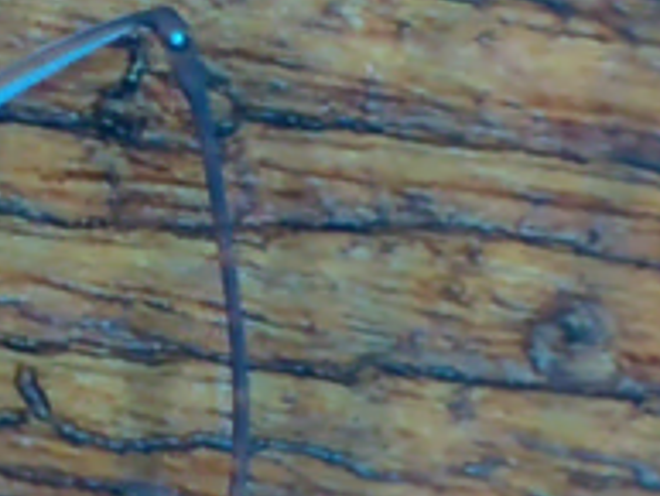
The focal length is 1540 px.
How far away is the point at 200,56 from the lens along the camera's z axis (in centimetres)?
27.9

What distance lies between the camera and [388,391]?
0.971ft

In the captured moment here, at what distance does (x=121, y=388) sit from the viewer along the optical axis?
283mm

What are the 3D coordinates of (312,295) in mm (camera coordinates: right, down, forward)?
(-3, 9, 290)

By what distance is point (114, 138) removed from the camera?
10.89 inches

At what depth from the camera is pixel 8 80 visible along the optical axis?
10.65 inches

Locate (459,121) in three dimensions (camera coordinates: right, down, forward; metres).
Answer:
(0.024, -0.024, 0.293)

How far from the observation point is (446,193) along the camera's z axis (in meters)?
0.294

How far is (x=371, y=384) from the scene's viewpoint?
0.968 ft

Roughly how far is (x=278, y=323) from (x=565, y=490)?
0.215 feet

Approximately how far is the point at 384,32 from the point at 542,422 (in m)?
0.080

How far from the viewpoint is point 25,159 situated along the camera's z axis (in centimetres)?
27.3

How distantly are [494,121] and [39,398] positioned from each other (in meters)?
0.099

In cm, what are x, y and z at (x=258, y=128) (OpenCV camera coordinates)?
(-1.3, -2.2, 28.3)

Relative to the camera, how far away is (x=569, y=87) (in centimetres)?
29.8

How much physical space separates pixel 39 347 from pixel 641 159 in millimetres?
119
